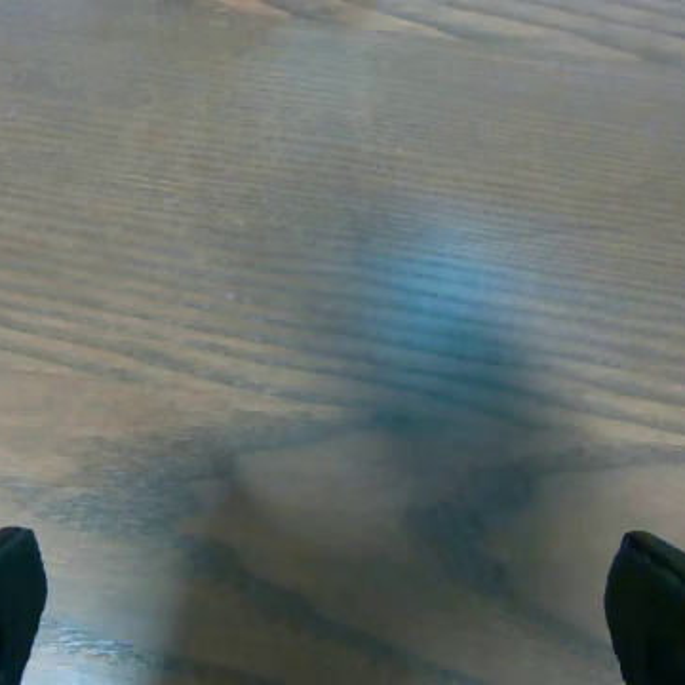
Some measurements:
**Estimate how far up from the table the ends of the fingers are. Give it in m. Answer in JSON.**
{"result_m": 0.09}

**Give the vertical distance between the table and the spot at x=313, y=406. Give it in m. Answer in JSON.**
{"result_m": 0.00}

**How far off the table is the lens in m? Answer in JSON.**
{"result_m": 0.19}

